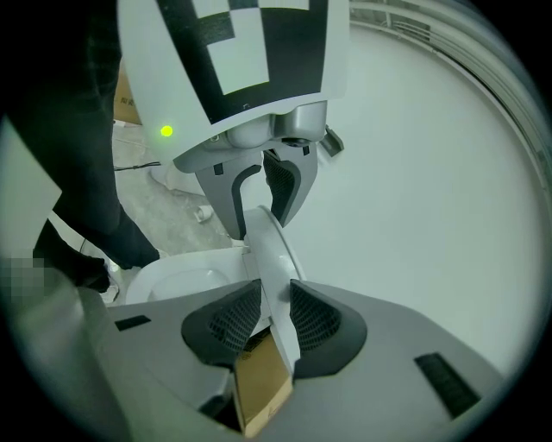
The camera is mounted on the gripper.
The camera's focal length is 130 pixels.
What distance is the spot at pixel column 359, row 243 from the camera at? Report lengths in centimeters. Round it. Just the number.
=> 66
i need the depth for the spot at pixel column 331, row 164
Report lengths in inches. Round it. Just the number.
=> 30
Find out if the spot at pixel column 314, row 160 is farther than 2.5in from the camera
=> yes
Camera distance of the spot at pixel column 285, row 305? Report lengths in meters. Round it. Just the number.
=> 0.09
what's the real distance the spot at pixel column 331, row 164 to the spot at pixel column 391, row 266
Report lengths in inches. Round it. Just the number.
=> 27
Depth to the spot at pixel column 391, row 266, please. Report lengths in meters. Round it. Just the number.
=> 0.55
